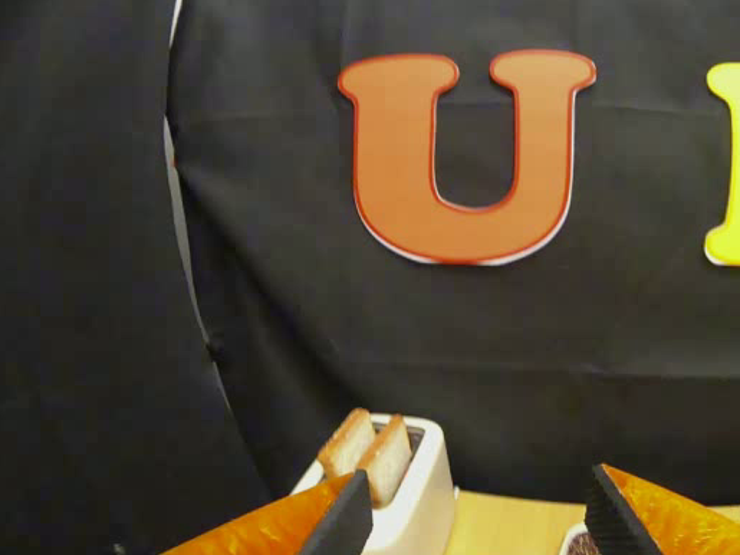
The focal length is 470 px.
### what is the distance from camera to the spot at column 252, row 348 minus the distance to the white toaster at pixel column 420, row 503
Reply in plain English.
Roughly 32.9 cm.

### Find the real distance, not the image one, between the spot at column 670, row 30 and the white toaster at pixel column 420, row 503. Reply in plain English.
I'd say 66.0 cm.

### distance from the spot at column 118, row 206 to the spot at column 252, row 348? Reply in plain English.
I'd say 31.8 cm.

### Quick one: depth of the spot at column 654, row 514? Reply in plain English.
Somewhere near 9.2 cm.

### Between the spot at column 118, row 206 and the spot at column 397, row 524, which is at greater depth? Reply in plain English.
The spot at column 118, row 206 is deeper.

### what is distance of the spot at column 520, row 475 to the camera
Reply in plain English.
I'd say 60.0 cm.

### Estimate the real-world distance between the spot at column 459, row 394 and the spot at column 520, row 475. Reply in plain English.
~18.2 cm

